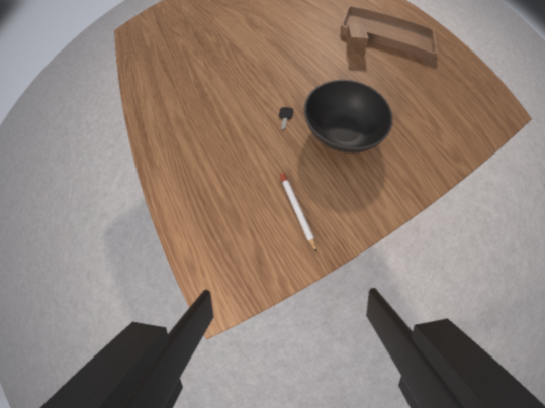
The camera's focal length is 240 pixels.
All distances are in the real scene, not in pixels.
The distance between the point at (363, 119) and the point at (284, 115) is 0.124 m.
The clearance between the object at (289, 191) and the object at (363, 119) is 0.066 m.
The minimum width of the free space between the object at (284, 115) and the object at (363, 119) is 0.038 m.
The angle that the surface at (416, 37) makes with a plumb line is 89°.
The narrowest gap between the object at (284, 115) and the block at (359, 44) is 0.184 m.
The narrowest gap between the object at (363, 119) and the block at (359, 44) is 0.130 m.
